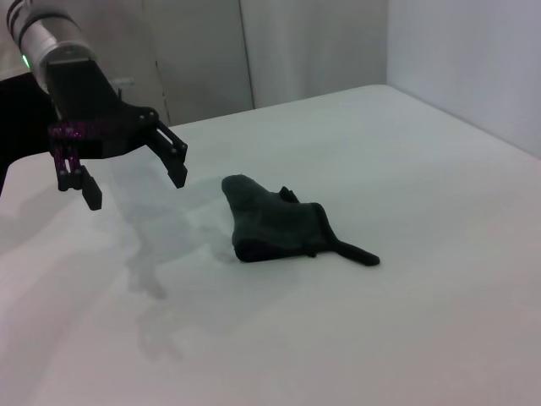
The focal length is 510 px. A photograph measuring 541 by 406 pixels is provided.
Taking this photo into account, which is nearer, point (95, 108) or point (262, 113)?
point (95, 108)

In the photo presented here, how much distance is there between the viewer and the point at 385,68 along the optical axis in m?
0.86

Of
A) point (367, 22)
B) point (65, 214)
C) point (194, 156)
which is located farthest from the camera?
point (367, 22)

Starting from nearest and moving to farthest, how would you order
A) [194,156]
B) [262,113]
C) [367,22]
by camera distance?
[194,156], [262,113], [367,22]

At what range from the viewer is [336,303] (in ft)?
1.32

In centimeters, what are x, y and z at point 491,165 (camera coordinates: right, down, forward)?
(24.1, -4.4, 57.7)

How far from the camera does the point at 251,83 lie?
1.99 m

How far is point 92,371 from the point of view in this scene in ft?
1.20

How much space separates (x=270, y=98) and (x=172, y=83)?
1.222ft

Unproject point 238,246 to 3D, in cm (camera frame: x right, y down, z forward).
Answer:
(-3.3, 3.7, 44.8)

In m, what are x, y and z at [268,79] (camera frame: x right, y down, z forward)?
(-0.027, -0.441, 1.803)

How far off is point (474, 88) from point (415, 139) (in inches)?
3.79

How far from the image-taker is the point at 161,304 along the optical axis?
42.0 cm

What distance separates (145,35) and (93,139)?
157.4 cm

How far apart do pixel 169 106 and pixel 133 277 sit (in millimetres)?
1584

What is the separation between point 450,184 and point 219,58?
1.51m

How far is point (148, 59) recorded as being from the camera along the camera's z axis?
184.8cm

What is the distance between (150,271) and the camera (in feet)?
1.50

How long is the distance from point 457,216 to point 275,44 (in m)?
1.29

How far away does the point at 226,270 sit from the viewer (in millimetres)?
451

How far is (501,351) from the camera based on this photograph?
352mm

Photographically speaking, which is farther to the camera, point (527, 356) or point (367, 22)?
point (367, 22)

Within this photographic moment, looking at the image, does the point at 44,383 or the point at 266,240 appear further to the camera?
the point at 266,240
